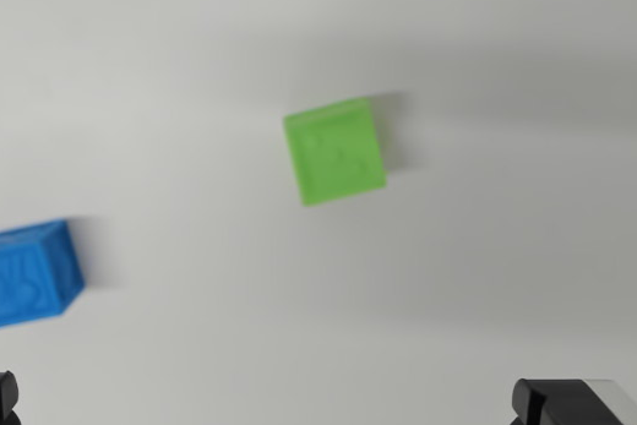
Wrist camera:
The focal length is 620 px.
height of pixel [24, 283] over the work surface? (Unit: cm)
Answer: 5.0
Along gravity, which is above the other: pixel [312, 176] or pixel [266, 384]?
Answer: pixel [312, 176]
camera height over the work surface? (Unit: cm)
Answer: 43.2
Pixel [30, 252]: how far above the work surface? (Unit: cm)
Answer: 5.0
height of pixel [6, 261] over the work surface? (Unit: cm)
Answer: 4.9
